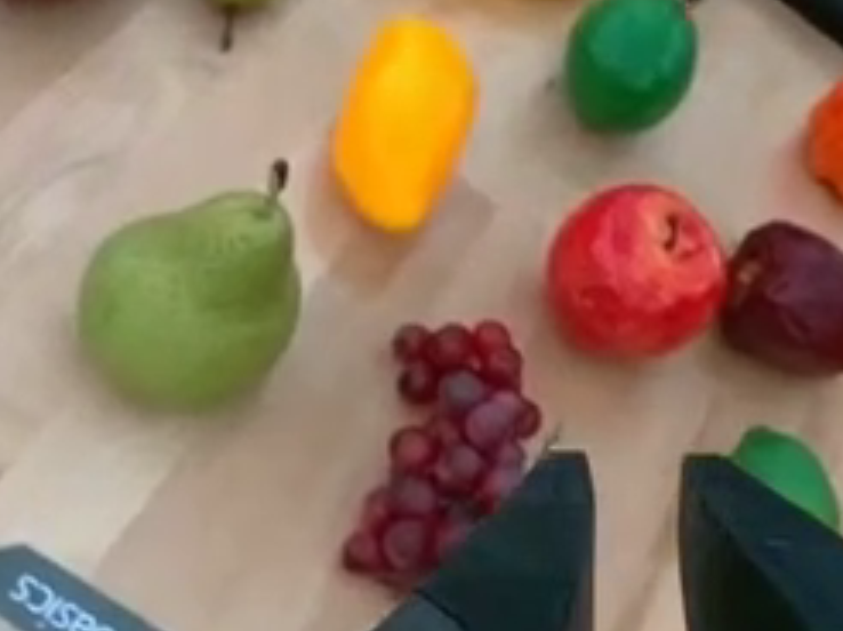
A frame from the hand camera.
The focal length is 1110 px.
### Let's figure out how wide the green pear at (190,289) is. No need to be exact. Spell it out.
Eighty millimetres.

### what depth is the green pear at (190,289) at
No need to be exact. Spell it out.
Three hundred eighty-two millimetres.

